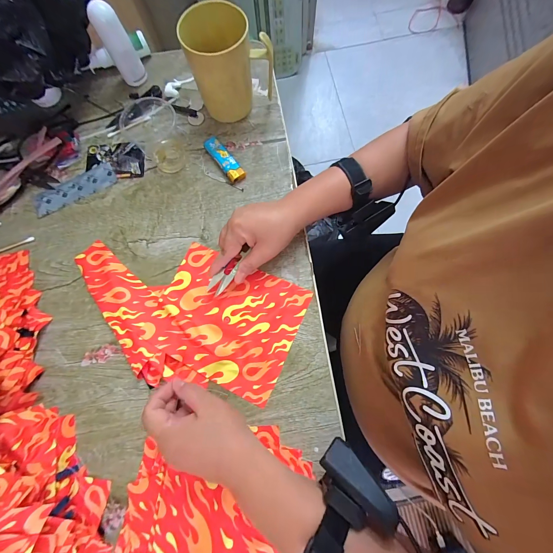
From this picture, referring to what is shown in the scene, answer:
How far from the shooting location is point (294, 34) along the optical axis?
1191 millimetres

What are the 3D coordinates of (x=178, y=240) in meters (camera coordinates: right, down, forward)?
(-0.136, -0.050, 0.368)

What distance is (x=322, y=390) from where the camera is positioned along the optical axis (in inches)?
12.71

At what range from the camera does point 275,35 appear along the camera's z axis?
1147 mm

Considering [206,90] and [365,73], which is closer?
[206,90]

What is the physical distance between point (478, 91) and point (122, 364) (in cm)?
47.7

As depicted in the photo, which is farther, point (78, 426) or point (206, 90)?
point (206, 90)

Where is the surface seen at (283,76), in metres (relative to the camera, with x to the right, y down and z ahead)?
(0.034, -0.966, 1.281)

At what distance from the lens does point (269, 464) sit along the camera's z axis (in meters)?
0.241

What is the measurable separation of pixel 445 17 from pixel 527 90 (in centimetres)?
183.4

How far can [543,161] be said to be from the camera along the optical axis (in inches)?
6.74

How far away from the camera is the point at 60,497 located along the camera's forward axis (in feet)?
0.958

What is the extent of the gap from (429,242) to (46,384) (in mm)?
457

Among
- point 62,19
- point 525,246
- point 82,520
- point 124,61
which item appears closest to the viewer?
point 525,246

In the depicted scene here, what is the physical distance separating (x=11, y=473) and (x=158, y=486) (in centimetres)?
14.0

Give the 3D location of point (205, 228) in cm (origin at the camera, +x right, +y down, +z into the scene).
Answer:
(-9.9, -6.7, 37.2)

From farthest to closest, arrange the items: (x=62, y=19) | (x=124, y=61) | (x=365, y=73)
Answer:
(x=365, y=73), (x=124, y=61), (x=62, y=19)

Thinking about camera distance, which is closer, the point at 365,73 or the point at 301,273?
the point at 301,273

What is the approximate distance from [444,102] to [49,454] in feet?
1.895

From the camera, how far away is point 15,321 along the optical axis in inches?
13.25

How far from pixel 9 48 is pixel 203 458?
478mm

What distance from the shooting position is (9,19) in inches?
11.10

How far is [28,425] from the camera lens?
0.313 metres
